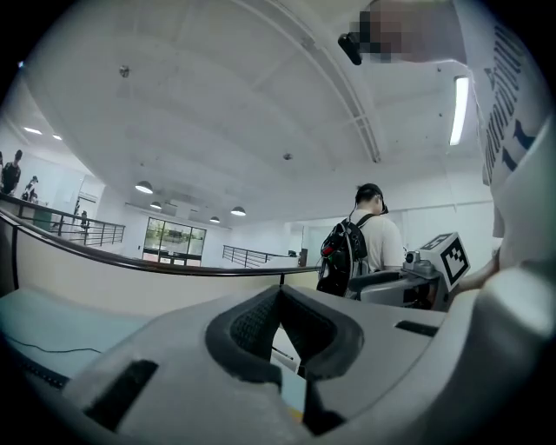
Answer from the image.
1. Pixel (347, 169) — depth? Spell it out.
three hundred twenty-five centimetres
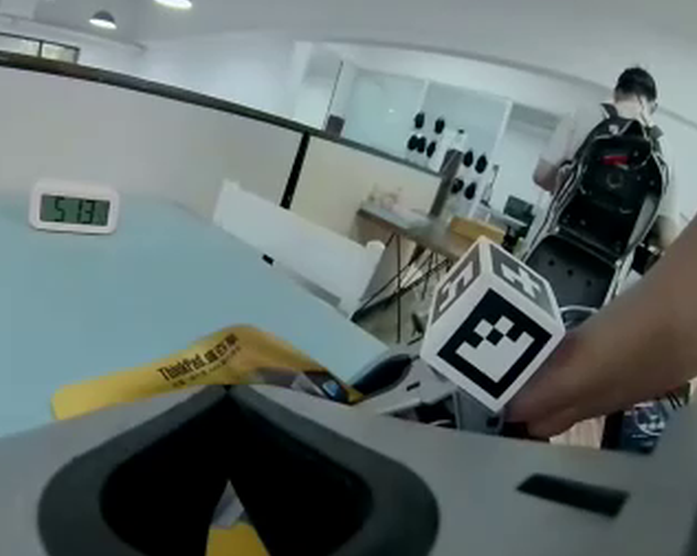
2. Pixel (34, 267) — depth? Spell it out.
twenty-eight centimetres
